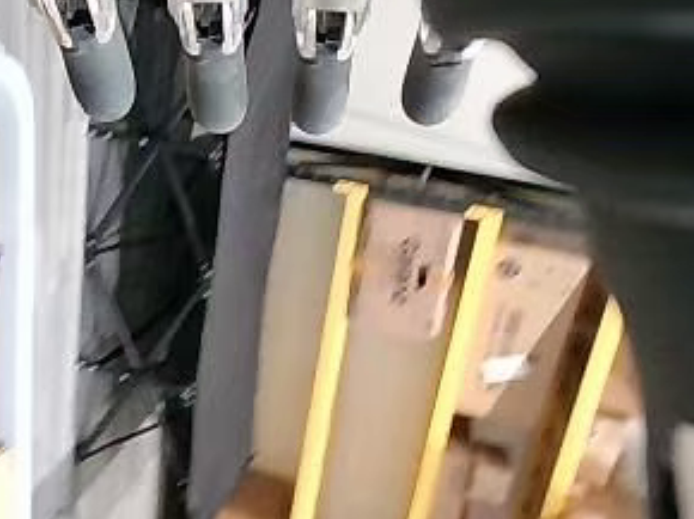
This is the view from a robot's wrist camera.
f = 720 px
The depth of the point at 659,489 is 63 mm.
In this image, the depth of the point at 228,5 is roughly 144 mm.
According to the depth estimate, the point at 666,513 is 63 mm from the camera.
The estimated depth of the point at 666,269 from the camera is 56 mm.
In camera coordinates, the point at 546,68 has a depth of 61 mm.
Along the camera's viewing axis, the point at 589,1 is 52 mm out.
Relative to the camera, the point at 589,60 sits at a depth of 56 mm.
